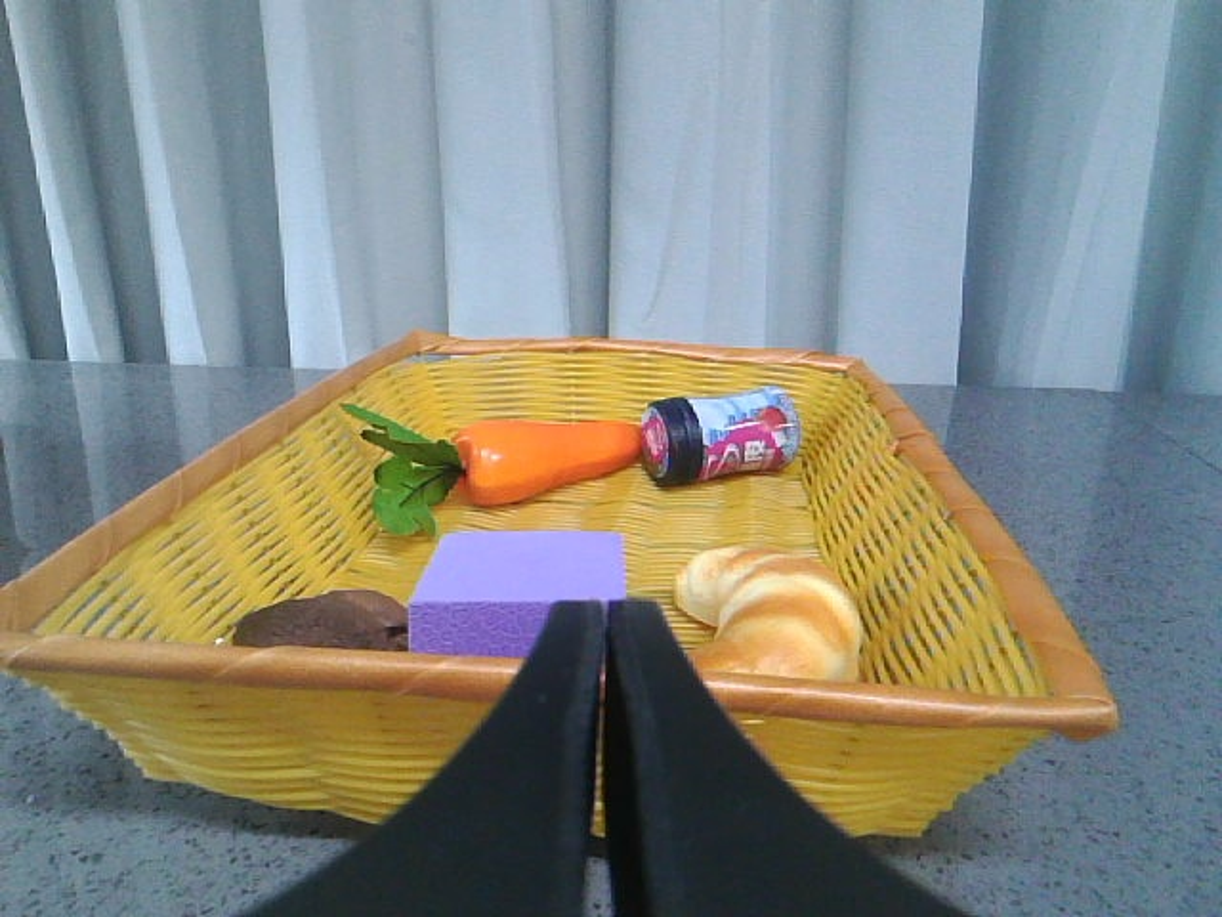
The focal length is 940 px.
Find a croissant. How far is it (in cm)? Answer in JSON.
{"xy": [774, 608], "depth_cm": 31.2}
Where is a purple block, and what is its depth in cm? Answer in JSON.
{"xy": [520, 595], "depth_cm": 26.1}
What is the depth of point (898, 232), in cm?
70.3
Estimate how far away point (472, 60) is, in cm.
68.7
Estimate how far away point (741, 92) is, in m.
0.674
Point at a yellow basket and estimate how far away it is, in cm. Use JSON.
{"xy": [917, 698], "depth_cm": 21.3}
